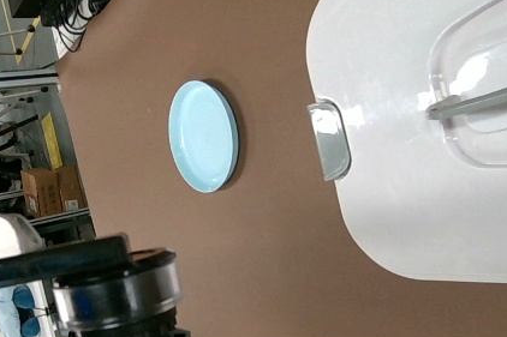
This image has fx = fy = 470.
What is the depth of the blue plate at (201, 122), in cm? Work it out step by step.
True size ≈ 18.1 cm
Edges: (195, 80), (211, 191)
Size in the image = √((211 − 195)² + (191 − 80)²) = 112 px
Distance from the camera = focal length × true size ÷ size in the image = 470 × 18.1 ÷ 112 = 76.0 cm
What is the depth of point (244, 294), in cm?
78.9
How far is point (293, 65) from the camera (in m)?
0.591
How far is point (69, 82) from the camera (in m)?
1.265
